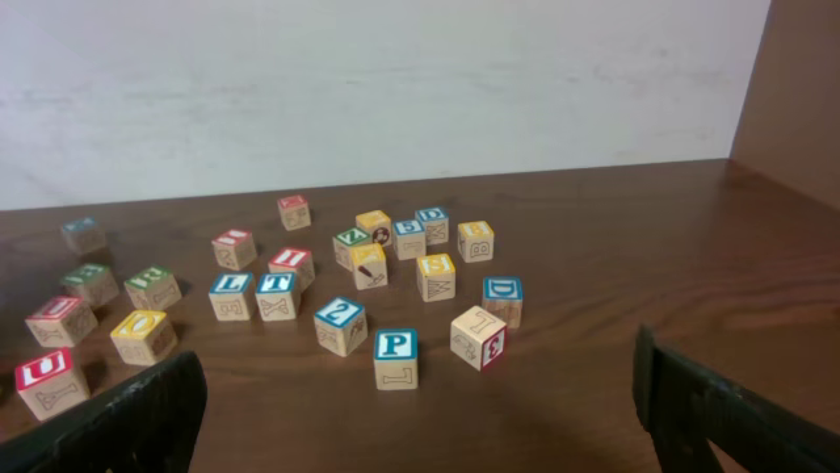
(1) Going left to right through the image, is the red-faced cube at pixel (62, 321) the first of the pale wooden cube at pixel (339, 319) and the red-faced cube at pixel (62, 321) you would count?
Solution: yes
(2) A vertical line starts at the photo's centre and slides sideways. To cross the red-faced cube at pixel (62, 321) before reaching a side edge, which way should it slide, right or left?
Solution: left
